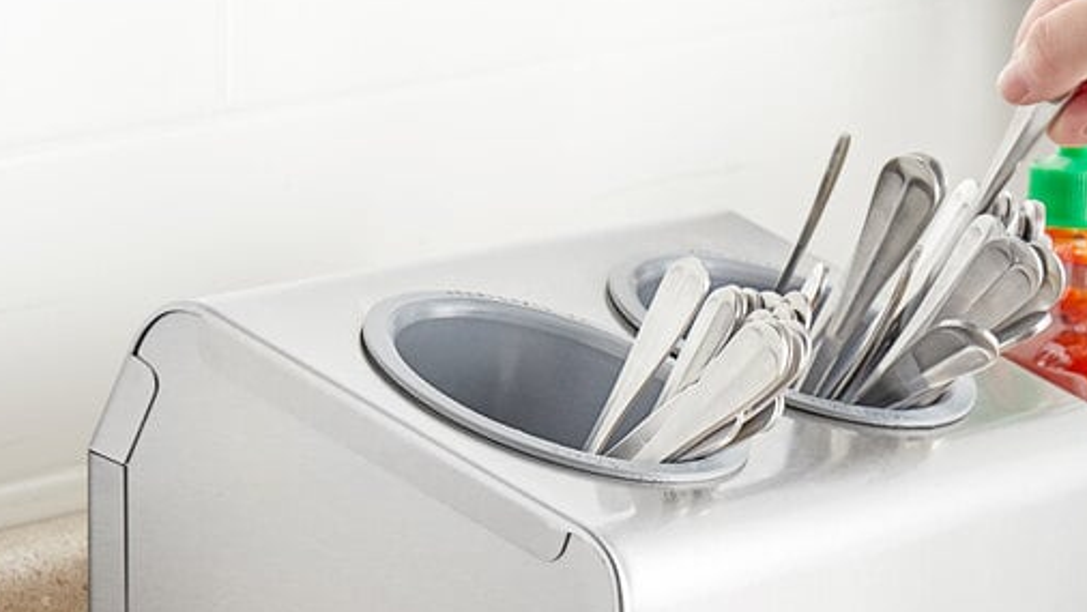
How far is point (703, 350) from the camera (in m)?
2.038
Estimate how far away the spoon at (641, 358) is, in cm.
205.7
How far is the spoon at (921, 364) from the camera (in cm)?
211.2
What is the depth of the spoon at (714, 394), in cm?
201.4
